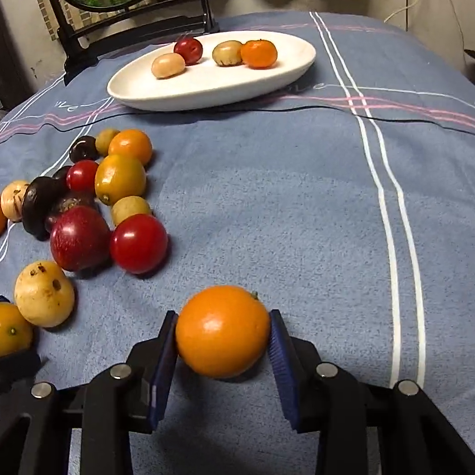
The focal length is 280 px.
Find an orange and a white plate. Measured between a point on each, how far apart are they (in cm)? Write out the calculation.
Orange: at (222, 327), depth ≈ 9.7 cm
White plate: at (237, 83), depth ≈ 20.4 cm
Difference across the image ≈ 16.6 cm
Depth difference = 20.4 - 9.7 = 10.7 cm
Total distance = sqrt(difference across the image^2 + depth difference^2) = sqrt(16.6^2 + 10.7^2) = 19.7 cm
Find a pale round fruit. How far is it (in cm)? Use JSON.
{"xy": [43, 290], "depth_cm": 12.7}
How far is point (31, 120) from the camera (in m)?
0.37
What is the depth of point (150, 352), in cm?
8.9
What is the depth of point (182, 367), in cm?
11.9
